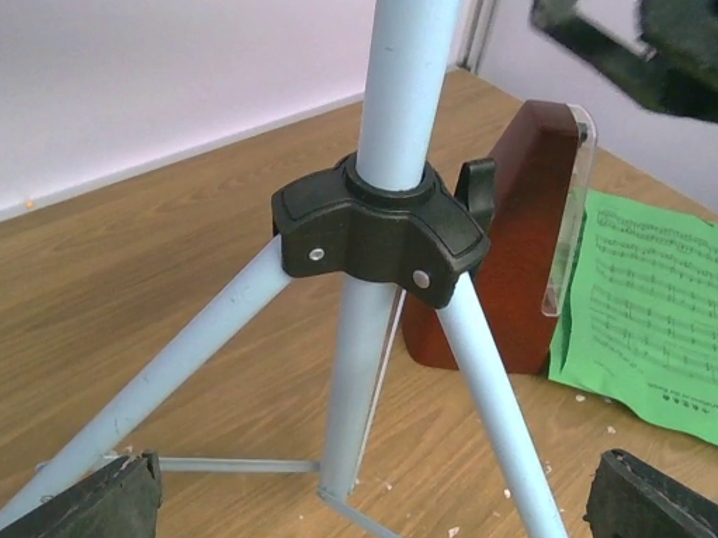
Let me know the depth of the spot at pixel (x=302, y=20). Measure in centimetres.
About 60.6 centimetres.

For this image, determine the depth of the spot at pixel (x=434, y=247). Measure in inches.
It's about 5.8 inches away.

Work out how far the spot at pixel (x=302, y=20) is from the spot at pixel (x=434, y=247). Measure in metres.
The distance is about 0.536 metres.

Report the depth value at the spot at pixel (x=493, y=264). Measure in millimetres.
Close to 359 millimetres.

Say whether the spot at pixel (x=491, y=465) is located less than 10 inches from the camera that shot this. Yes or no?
no

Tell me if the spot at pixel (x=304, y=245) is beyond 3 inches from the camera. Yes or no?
yes

